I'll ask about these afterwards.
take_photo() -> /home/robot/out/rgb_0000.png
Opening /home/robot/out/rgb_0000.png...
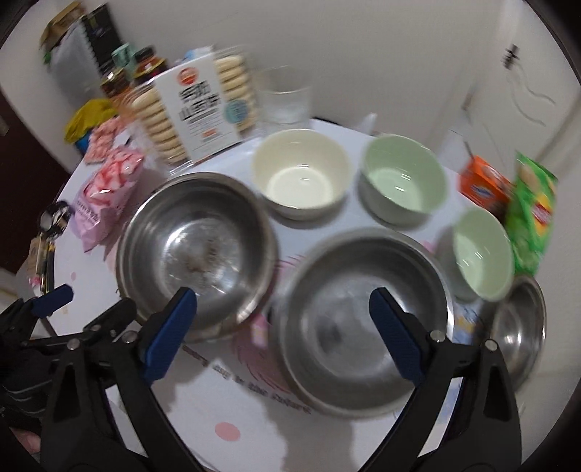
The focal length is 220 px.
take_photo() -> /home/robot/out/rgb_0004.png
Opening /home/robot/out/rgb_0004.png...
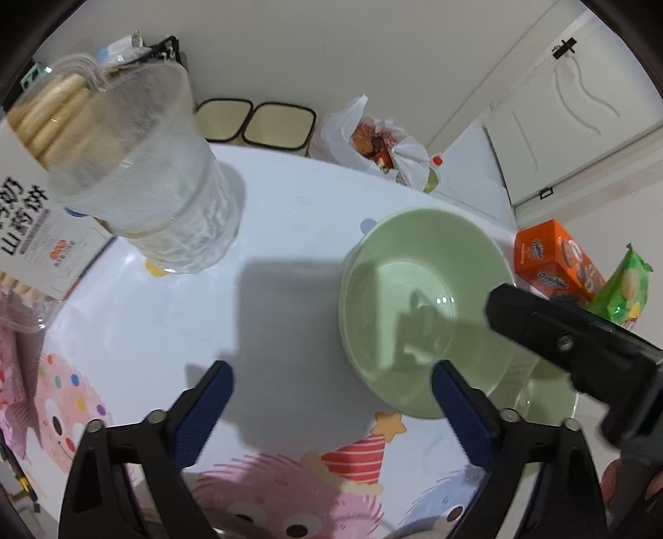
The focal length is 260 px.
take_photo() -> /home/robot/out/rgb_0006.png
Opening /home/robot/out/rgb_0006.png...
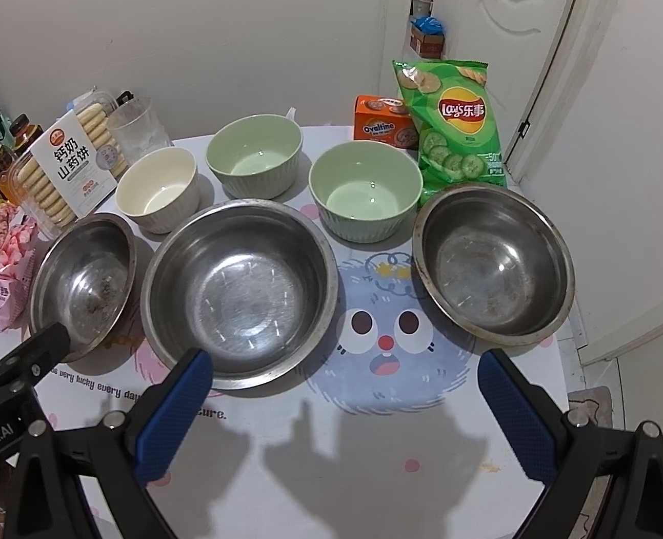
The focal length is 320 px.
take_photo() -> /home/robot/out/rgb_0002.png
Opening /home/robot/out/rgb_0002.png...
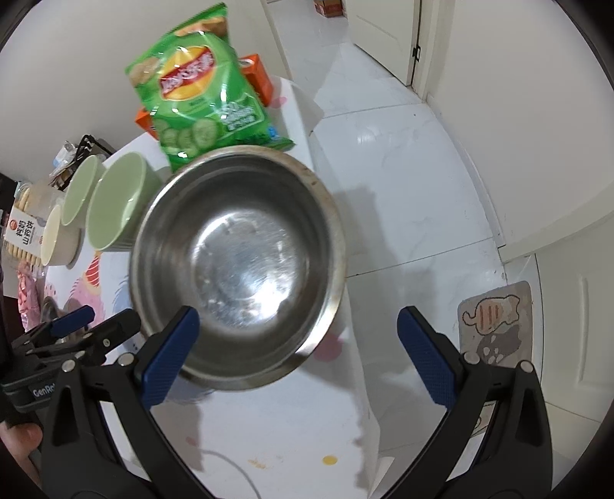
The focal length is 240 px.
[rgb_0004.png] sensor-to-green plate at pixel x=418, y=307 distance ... 18.4 cm
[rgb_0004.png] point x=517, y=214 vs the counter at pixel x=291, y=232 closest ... the counter at pixel x=291, y=232
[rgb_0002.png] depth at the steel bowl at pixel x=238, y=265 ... 20.7 cm
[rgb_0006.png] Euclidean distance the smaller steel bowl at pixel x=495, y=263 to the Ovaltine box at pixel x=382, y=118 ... 23.2 cm
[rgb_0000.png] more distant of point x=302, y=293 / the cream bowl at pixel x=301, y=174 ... the cream bowl at pixel x=301, y=174
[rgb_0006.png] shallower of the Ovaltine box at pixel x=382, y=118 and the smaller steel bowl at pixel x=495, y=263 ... the smaller steel bowl
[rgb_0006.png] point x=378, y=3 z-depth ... 65.6 cm
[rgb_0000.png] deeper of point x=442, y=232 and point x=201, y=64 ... point x=442, y=232
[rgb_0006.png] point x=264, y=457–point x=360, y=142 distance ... 33.8 cm
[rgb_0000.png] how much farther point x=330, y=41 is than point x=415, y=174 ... 33.3 cm
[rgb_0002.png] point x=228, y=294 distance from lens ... 20.2 cm
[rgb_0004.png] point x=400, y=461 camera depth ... 16.7 cm
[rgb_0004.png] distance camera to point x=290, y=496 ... 14.9 cm
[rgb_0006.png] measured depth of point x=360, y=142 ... 33.6 cm
